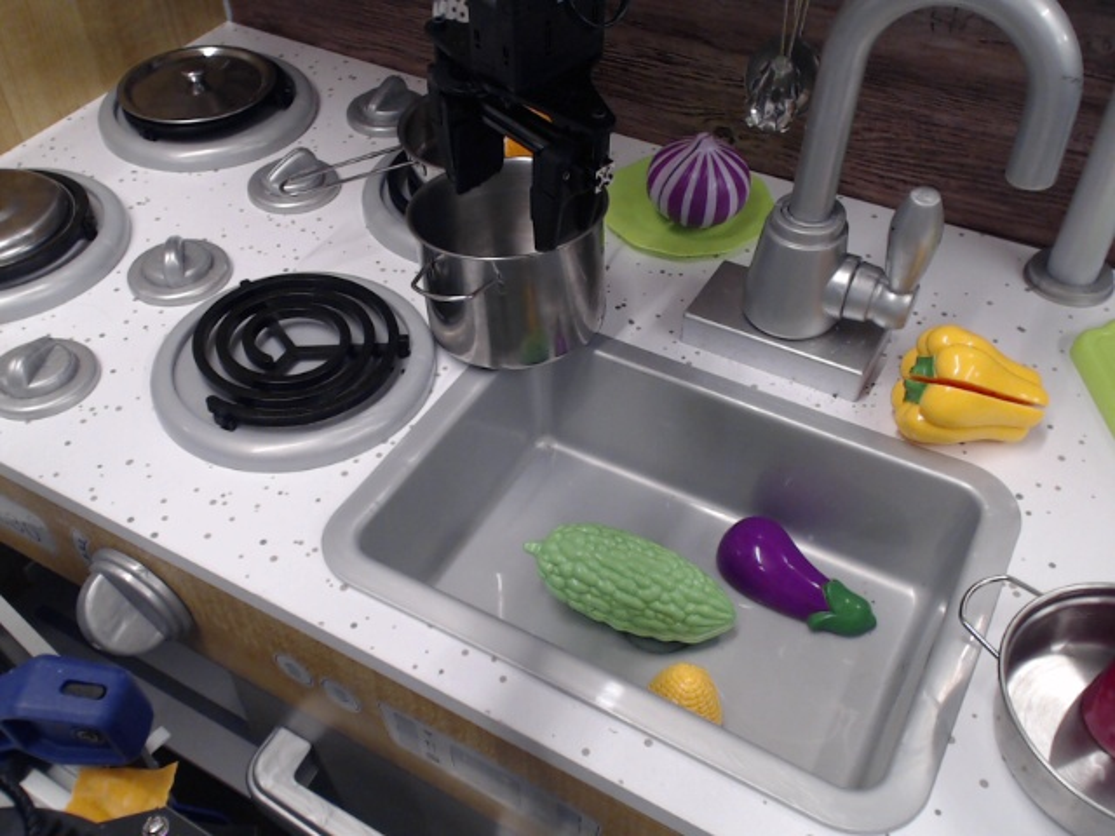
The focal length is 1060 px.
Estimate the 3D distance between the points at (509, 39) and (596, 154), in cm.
5.1
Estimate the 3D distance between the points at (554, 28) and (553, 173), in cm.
5.2
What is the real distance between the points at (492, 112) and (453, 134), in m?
0.025
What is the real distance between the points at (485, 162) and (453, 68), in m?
0.049
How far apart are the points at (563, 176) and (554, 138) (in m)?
0.020
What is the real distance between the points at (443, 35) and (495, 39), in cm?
4.5
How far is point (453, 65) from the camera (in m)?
0.431
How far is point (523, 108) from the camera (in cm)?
42.3
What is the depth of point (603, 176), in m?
0.402
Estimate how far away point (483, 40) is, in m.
0.395
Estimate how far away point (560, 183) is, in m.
0.402
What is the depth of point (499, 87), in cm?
40.0
